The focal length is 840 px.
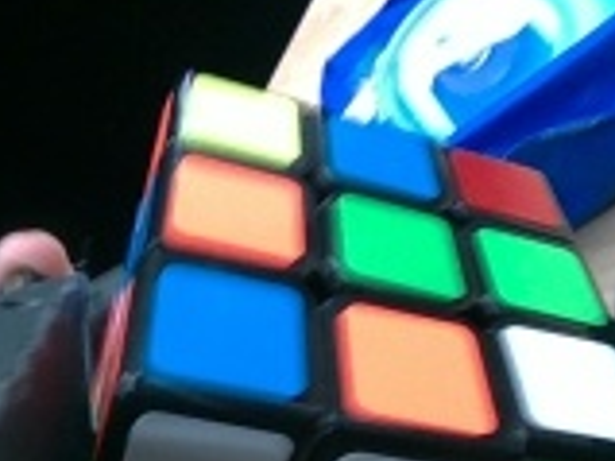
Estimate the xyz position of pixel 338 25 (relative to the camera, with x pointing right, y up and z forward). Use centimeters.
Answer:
(1.8, 12.2, 51.3)

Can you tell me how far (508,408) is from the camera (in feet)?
0.281

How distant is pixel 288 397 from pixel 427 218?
29mm

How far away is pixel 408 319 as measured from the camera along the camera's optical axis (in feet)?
0.268

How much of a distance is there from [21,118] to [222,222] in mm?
889

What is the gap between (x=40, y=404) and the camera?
2.92 inches

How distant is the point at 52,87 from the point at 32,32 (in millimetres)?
60

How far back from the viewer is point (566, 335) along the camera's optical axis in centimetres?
8.8

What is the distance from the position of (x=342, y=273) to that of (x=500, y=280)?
0.019 m

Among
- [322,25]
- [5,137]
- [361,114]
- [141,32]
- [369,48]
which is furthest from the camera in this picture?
[141,32]

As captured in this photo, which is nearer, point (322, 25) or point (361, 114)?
point (361, 114)

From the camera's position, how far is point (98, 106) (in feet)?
3.123

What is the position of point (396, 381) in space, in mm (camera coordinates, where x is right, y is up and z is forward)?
(9, -16, 86)

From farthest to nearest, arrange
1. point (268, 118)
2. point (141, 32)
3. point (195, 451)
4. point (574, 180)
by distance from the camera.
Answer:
point (141, 32)
point (574, 180)
point (268, 118)
point (195, 451)

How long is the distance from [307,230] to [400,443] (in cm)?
2.4

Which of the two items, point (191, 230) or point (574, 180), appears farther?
point (574, 180)

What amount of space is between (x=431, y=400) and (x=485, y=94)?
20.6cm

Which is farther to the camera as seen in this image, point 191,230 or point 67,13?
point 67,13

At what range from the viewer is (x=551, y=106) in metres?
0.225

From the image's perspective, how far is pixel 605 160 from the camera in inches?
8.97

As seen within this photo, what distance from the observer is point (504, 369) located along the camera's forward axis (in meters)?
0.080

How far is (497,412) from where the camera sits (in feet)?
0.285

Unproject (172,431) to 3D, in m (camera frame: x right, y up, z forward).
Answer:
(-0.013, -0.019, 0.078)
